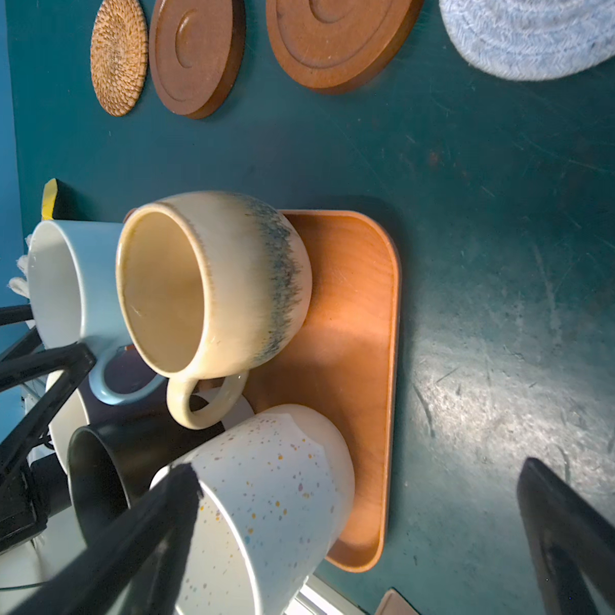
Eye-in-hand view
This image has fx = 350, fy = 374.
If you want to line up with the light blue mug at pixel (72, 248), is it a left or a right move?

Left

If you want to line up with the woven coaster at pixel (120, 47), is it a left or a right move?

Left

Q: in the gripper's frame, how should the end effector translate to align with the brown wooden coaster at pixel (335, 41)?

Left 0.6 cm, up 11.5 cm

